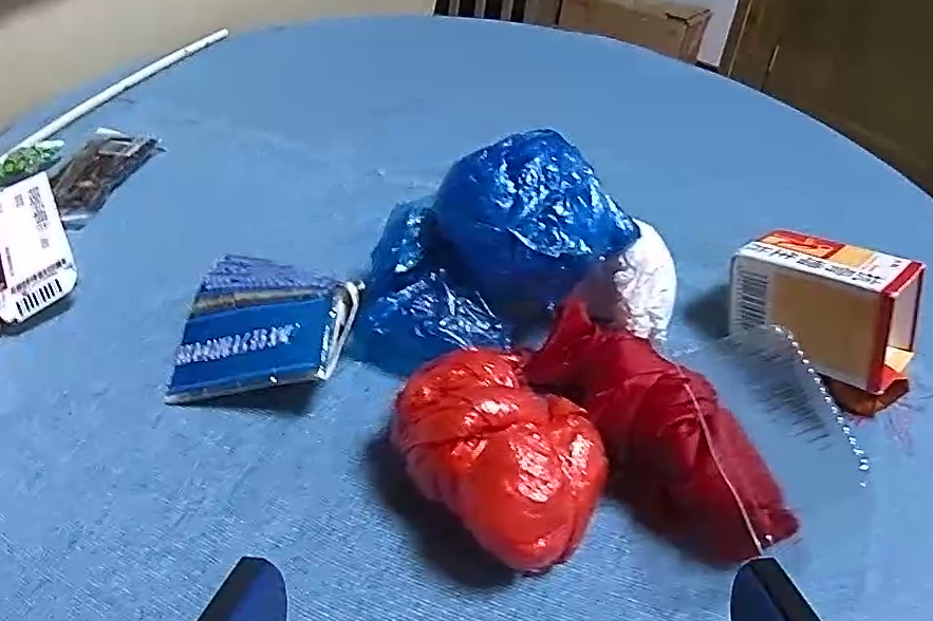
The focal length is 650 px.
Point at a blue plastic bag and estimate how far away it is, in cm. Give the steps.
Pixel: (525, 213)
Opposite edges: (475, 151), (577, 282)
Size in the image = √((577 - 475)² + (282 - 151)²) = 166 px
Real size ≈ 6.2 cm
Depth = focal length · real size / size in the image = 650 · 6.2 / 166 = 24.3 cm
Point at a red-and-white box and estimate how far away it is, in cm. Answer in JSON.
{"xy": [848, 304], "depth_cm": 23.6}
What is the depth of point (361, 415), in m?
0.23
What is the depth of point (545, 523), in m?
0.18
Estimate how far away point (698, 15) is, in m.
1.96
